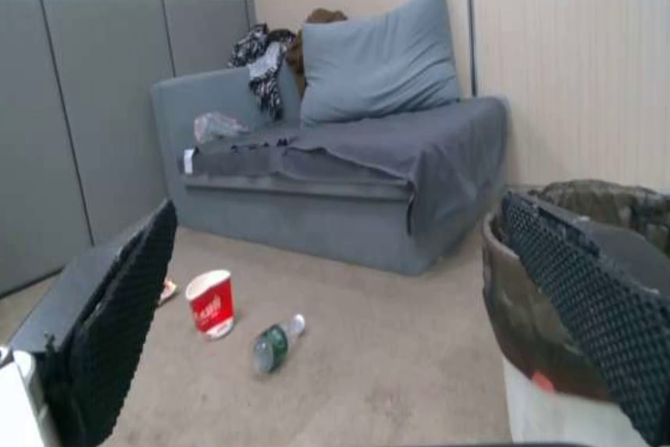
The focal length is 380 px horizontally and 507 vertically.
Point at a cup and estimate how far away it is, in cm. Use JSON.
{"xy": [211, 303], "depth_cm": 90.1}
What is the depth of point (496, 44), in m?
1.478
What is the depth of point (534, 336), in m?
0.423
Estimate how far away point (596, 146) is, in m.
1.349
